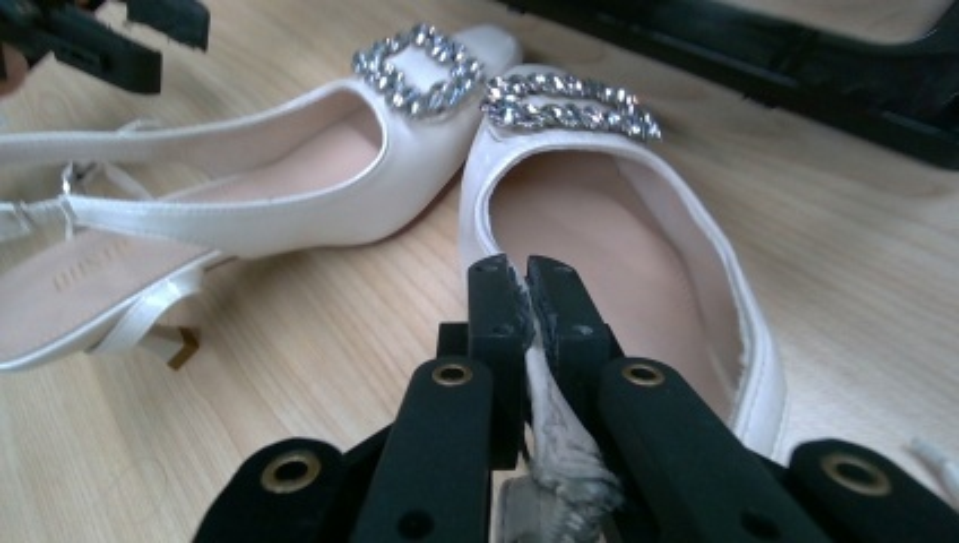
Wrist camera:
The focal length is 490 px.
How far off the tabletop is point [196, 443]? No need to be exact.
0 cm
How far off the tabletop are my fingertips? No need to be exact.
7 cm
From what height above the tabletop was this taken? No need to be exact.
17 cm
